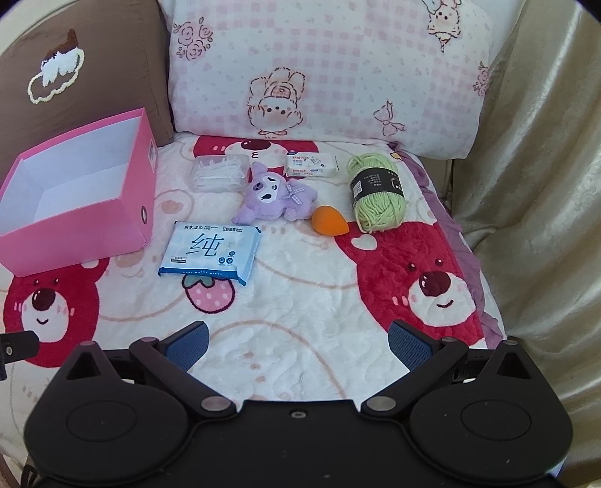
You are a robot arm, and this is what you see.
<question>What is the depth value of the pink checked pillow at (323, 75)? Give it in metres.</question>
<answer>0.403 m.</answer>
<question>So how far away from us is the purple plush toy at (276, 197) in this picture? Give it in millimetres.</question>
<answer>377 mm.</answer>
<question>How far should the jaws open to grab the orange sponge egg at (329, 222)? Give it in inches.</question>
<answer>1.9 in.</answer>
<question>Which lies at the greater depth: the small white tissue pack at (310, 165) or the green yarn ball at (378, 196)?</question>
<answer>The small white tissue pack.</answer>
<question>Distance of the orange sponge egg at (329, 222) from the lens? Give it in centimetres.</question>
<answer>37.6 cm.</answer>
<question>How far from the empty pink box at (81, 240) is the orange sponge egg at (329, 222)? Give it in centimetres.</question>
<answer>34.2 cm.</answer>
